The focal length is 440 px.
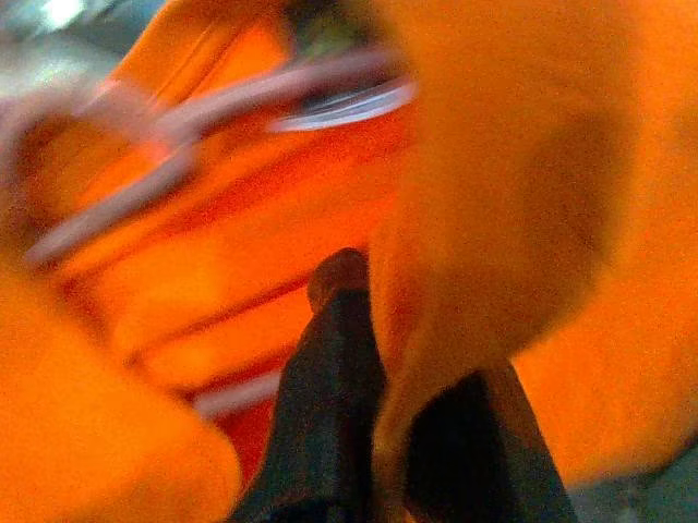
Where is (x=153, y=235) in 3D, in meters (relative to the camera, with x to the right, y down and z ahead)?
(-0.045, -0.005, 0.102)

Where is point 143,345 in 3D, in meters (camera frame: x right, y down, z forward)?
(-0.048, 0.021, 0.103)

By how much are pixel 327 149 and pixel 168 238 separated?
4.2cm

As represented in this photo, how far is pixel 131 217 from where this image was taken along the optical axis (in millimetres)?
101

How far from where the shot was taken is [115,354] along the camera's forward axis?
0.10 meters

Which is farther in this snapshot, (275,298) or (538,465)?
(275,298)

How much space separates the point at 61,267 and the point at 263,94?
6.3 centimetres

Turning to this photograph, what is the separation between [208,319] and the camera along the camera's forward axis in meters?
0.10

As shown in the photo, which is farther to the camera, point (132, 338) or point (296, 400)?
point (132, 338)

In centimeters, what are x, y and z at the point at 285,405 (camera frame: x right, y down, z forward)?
(-0.8, 2.0, 5.8)

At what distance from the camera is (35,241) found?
10.3 cm

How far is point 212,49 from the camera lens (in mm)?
103

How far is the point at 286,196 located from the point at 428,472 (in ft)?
0.21

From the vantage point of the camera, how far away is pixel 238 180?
0.10 metres

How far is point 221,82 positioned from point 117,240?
44mm

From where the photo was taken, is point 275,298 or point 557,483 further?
point 275,298

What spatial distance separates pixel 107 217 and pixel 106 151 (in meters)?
0.02

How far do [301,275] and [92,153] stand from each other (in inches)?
2.29

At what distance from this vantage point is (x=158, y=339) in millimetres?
103

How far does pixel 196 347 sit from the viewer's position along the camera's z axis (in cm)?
10.2

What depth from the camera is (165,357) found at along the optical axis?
0.339 ft
